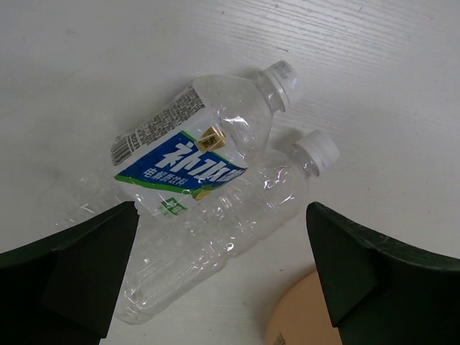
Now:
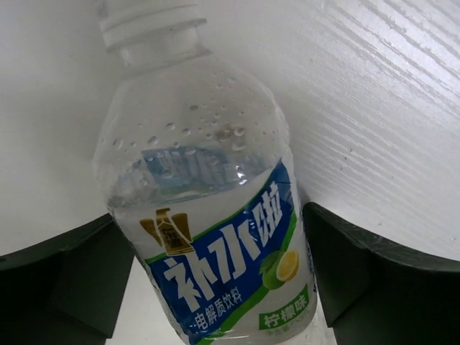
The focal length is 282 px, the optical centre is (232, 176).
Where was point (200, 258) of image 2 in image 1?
moved
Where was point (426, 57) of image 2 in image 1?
out of view
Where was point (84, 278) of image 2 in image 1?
on the gripper
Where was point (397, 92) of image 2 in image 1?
out of view
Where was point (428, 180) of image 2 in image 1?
out of view
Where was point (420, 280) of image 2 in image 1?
on the gripper
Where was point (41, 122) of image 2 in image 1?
out of view
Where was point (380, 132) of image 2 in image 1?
out of view
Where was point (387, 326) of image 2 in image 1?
on the gripper
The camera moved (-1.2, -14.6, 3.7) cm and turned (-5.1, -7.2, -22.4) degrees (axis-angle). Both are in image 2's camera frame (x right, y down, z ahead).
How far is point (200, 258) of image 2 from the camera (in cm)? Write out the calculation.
Match in image 1: it moved, so can't triangulate
Estimated depth ≈ 9.5 cm
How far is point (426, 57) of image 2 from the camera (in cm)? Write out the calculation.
Match in image 1: out of view, so can't triangulate
Estimated depth ≈ 10.8 cm
